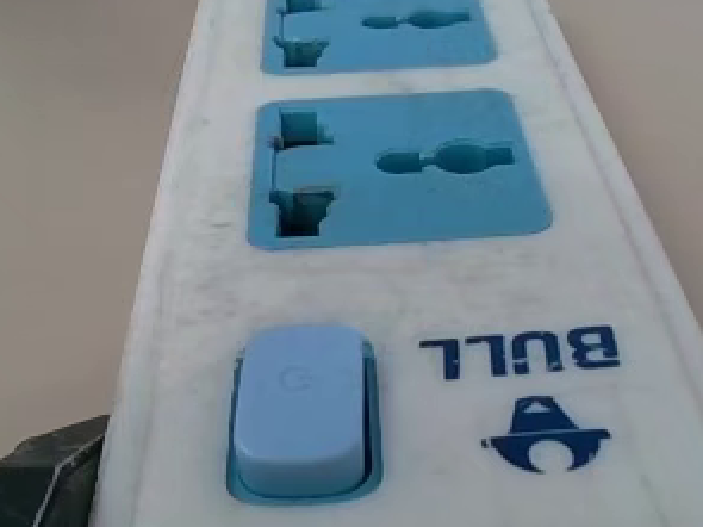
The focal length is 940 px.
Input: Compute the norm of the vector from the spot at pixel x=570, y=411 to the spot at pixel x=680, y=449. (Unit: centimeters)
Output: 0.9 centimeters
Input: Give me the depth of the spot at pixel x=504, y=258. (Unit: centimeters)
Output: 9.4 centimeters
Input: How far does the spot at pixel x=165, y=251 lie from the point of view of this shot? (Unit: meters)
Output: 0.098 meters
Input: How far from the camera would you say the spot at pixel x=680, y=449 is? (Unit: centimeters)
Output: 7.4 centimeters
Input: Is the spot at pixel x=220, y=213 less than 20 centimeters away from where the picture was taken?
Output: Yep
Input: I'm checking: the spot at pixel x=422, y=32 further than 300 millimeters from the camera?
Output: Nope
